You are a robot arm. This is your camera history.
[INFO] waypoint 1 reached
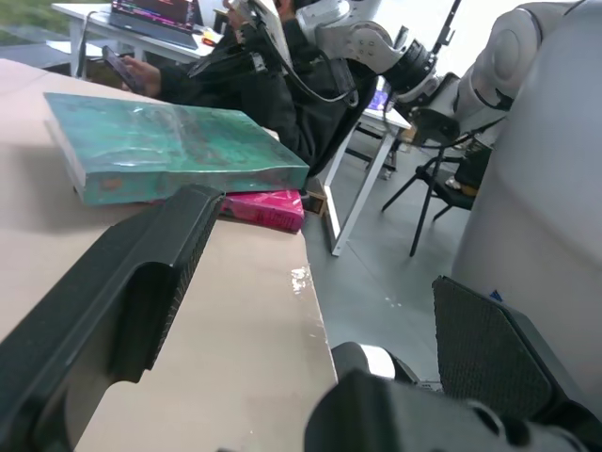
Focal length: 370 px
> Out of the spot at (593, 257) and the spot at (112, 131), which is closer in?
The spot at (593, 257)
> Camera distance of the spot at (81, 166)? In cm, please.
28.6 centimetres
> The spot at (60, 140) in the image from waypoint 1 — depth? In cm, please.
33.1 centimetres
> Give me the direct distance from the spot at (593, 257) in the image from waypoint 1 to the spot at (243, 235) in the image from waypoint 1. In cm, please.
27.9 centimetres
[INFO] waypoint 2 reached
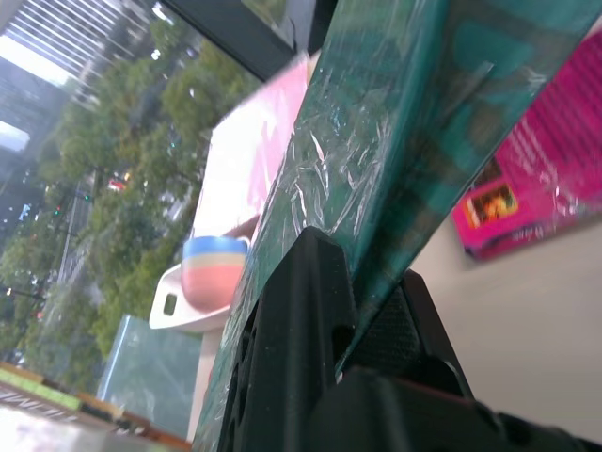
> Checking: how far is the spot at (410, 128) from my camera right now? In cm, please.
8.6 centimetres
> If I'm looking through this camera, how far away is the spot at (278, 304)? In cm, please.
7.2 centimetres
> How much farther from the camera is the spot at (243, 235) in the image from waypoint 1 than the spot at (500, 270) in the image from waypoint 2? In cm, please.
9.3 centimetres
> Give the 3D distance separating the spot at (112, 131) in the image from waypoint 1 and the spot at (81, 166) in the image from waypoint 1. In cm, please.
7.5 centimetres
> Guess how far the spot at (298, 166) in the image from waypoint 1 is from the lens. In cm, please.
41.3 centimetres
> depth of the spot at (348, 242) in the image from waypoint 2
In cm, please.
8.6 centimetres
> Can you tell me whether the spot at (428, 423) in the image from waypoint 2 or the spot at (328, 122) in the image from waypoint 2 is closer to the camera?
The spot at (428, 423) in the image from waypoint 2
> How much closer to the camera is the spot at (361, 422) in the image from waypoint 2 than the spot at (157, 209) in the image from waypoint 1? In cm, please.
2.9 centimetres
